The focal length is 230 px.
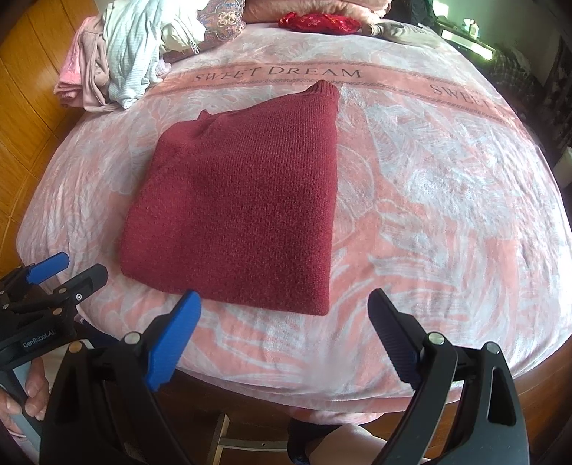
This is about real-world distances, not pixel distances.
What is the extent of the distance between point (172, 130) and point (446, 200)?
391mm

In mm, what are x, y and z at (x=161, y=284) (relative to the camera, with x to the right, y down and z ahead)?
(-128, 53, 206)

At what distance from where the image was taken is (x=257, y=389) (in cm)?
22.3

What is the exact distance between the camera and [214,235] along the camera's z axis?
0.211 meters

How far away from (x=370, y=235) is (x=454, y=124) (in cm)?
31.0

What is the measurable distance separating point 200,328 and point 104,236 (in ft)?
0.766

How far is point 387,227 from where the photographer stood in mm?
239

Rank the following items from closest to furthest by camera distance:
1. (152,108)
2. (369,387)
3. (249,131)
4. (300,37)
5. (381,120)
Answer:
(369,387) → (249,131) → (381,120) → (152,108) → (300,37)

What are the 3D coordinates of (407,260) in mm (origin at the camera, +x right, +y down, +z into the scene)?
(133, 31, 222)

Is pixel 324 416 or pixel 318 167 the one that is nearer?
pixel 318 167

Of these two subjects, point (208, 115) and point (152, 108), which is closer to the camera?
point (208, 115)

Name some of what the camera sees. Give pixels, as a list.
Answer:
- wooden wall (20, 99)

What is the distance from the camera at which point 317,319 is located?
0.686ft

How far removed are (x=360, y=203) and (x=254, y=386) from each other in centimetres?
25.2

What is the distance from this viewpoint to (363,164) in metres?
0.275

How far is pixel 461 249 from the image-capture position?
0.215 metres

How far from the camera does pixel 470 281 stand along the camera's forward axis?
0.648 ft

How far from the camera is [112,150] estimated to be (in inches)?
15.14
